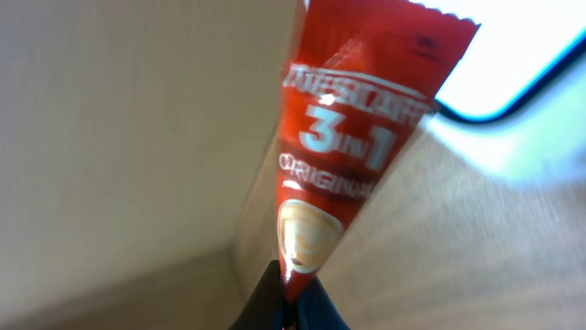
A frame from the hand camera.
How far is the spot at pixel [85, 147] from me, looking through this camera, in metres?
about 0.273 m

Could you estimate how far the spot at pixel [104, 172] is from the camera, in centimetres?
about 31.8 cm

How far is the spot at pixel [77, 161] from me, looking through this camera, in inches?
about 11.2 in

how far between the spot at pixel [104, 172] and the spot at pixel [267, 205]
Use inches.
about 9.1 in

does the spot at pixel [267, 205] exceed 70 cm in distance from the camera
no

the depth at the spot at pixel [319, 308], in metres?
about 0.062 m

